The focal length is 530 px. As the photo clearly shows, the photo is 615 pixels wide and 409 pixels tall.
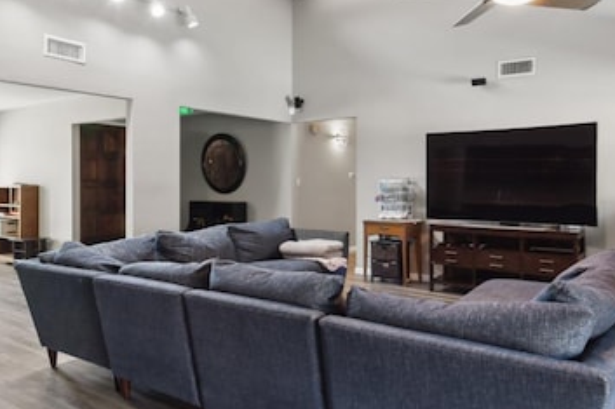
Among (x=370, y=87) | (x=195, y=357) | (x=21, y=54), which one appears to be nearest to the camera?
(x=195, y=357)

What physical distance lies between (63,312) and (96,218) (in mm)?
4519

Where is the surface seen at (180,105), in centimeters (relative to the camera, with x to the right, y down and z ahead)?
(-149, -118, 615)

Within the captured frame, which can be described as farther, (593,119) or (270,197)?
(270,197)

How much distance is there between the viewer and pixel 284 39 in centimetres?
746

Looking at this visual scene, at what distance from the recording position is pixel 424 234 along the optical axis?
6408 millimetres

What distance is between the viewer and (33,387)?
3.21m

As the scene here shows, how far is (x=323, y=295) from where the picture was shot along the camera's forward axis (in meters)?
2.20

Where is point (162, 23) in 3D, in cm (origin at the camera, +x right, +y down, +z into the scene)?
(-164, -206, 588)

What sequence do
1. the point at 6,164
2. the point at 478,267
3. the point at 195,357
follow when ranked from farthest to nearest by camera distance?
the point at 6,164, the point at 478,267, the point at 195,357

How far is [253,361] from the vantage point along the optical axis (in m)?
2.34

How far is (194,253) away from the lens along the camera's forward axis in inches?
163

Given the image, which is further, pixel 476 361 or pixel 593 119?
pixel 593 119

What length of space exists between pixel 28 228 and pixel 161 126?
3008 mm

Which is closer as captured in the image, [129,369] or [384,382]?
[384,382]

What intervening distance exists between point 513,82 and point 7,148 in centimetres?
735

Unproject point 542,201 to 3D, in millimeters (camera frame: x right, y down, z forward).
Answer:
(2406, -48, 5457)

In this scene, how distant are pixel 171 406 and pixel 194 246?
1.43m

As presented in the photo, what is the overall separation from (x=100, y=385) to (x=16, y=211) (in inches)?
213

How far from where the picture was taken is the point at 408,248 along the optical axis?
6321mm

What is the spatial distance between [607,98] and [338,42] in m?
3.35

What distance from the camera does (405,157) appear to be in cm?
664

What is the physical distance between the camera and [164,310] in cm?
265
